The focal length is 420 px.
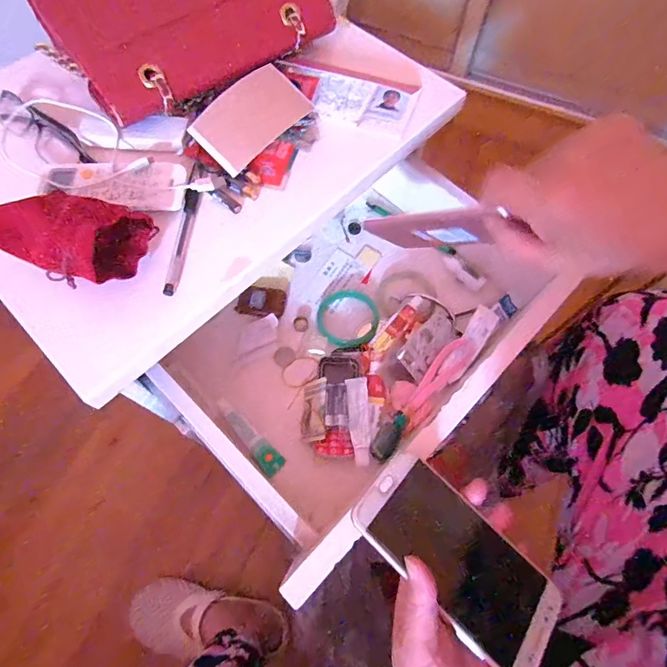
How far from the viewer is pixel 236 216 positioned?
38.9 centimetres

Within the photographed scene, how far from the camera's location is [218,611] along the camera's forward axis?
2.005ft

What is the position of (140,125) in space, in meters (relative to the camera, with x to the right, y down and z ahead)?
(-0.188, -0.203, 0.413)

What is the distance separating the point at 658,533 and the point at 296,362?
15.25 inches

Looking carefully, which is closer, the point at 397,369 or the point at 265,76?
the point at 265,76

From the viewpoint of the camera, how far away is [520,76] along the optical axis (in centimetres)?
104.7

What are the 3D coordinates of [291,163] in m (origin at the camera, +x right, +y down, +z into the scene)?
(-0.041, -0.167, 0.416)

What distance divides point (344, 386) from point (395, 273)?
174 millimetres

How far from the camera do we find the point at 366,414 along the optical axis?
0.457 metres

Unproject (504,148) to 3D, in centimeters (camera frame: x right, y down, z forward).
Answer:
(43.5, -47.0, 107.7)

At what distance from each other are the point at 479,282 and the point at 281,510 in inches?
13.80

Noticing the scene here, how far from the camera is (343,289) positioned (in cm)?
54.2

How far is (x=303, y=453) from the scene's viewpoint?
455 mm

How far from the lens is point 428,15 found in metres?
0.985

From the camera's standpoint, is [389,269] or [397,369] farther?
[389,269]

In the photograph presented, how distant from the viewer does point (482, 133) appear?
1.093 m

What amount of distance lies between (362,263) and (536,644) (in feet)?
1.361

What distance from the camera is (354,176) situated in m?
0.421

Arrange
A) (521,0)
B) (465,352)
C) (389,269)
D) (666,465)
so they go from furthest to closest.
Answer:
(521,0) > (389,269) > (465,352) > (666,465)

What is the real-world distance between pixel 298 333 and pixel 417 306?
0.146 meters

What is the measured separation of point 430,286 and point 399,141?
0.581ft

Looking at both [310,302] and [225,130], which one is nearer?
[225,130]

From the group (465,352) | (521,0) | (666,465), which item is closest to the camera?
(666,465)
